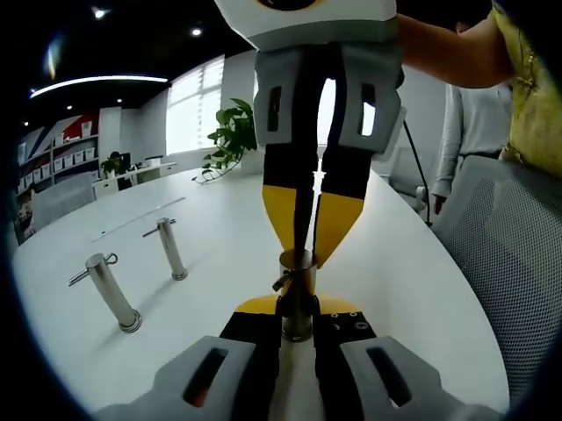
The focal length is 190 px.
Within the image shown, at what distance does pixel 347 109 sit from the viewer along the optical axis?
72mm

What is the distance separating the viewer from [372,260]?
19.3 cm

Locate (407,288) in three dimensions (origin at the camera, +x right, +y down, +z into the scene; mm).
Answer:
(109, 72, 144)

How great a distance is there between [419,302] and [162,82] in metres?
4.733

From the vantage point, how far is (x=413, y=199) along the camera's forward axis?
4.820ft

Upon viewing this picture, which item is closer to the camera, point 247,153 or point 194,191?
point 194,191

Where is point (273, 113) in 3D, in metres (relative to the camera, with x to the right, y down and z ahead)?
(-0.011, -0.054, 0.089)

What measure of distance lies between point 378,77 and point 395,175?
6.169ft

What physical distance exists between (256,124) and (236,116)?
2.508 ft

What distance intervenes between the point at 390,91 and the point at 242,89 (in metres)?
2.952

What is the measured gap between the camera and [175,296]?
5.12 inches

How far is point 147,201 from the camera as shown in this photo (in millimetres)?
420

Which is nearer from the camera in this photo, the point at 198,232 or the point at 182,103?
the point at 198,232

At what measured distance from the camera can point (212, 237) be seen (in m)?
0.242

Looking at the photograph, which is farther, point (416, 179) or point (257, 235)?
point (416, 179)

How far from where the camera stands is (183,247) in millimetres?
210

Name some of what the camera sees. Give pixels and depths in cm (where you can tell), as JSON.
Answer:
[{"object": "upright metal pin", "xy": [296, 278], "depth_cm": 8.9}, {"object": "grey mesh chair", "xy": [500, 253]}]

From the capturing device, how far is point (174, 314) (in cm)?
11.1
